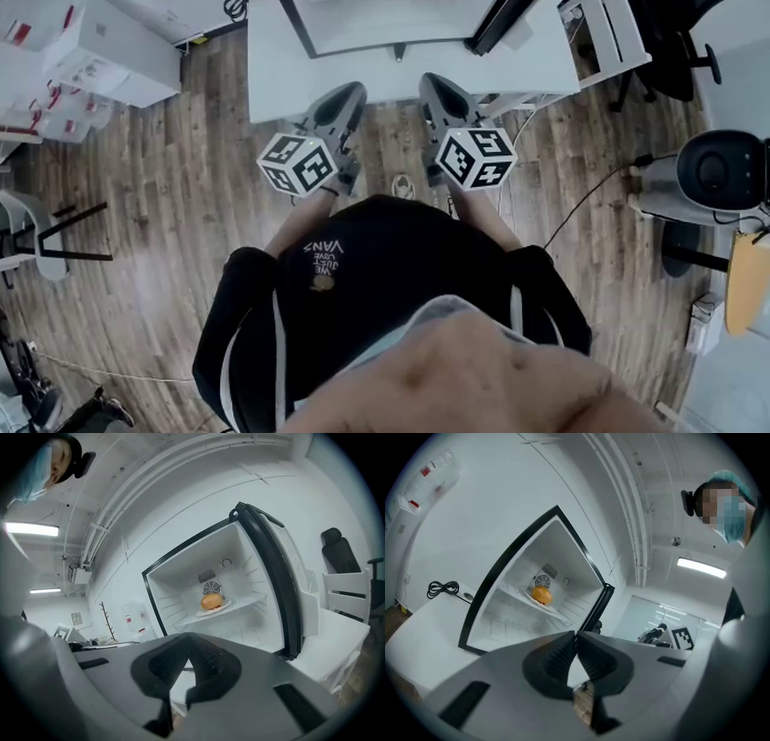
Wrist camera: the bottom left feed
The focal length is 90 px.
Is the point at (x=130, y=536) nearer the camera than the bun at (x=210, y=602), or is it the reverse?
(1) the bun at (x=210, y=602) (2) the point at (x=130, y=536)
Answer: 1
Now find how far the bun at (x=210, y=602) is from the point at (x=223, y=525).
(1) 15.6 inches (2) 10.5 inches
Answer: 2
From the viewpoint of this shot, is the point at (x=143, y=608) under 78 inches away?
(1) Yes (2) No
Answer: 1
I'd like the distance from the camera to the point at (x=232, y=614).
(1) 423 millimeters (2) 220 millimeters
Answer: 1
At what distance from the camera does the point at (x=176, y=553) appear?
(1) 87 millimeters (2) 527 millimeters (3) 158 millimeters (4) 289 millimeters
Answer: 4
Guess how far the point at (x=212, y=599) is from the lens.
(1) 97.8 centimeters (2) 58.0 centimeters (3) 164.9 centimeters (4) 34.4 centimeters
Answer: 4
